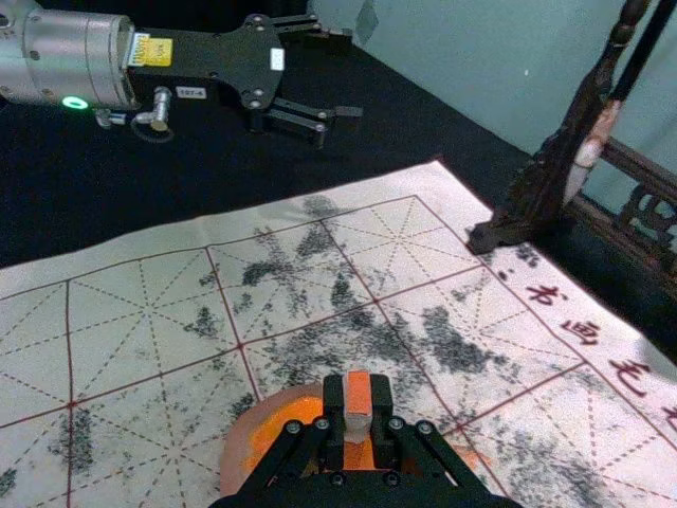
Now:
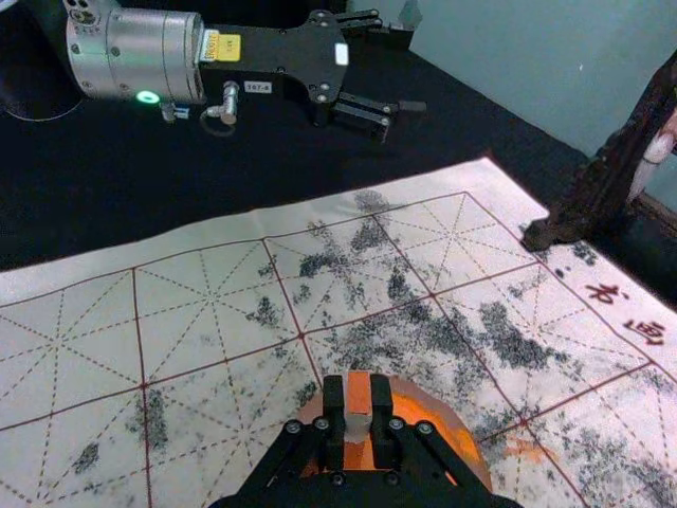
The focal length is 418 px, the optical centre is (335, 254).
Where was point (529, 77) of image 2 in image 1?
[479, 81]
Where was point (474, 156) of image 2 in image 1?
[424, 159]
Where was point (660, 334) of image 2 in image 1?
[595, 334]
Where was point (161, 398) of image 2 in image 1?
[89, 417]
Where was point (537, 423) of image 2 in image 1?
[473, 428]
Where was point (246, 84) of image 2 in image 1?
[179, 89]
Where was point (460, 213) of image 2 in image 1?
[408, 217]
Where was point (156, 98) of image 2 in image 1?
[84, 104]
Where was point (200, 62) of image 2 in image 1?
[128, 67]
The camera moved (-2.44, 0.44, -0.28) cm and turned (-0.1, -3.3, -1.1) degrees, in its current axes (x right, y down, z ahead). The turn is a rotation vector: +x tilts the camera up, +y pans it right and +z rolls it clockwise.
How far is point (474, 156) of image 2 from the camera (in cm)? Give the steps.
Same point in image 1: (424, 159)
Lens distortion: small
Corrected for the turn = (424, 159) rotated by (0.1, 3.3, 1.1) degrees = (451, 159)
Disparity in x = 451 - 474 = -23 px
Pixels from centre = 451 - 335 = 116 px
Depth = (focal length * move right - pixels from centre * move ahead) / disparity = (418 * (-2.44) - 116 * (-0.28)) / (-23) = (-1019.92 - (-32.48)) / (-23) = -987.44 / (-23) = 42.9 cm
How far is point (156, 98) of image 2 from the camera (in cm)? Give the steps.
Same point in image 1: (84, 104)
Lens distortion: small
Corrected for the turn = (84, 104) rotated by (0.1, 3.3, 1.1) degrees = (118, 104)
Disparity in x = 118 - 156 = -38 px
Pixels from centre = 118 - 335 = -217 px
Depth = (focal length * move right - pixels from centre * move ahead) / disparity = (418 * (-2.44) - (-217) * (-0.28)) / (-38) = (-1019.92 - 60.76) / (-38) = -1080.68 / (-38) = 28.4 cm
